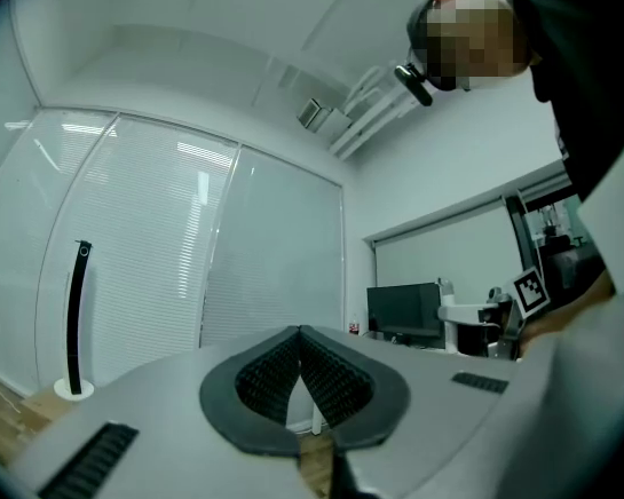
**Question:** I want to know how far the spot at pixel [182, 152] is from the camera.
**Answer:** 96.8 centimetres.

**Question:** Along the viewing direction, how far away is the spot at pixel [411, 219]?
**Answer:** 136.1 centimetres.

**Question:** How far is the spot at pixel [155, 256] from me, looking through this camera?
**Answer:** 78.4 centimetres.

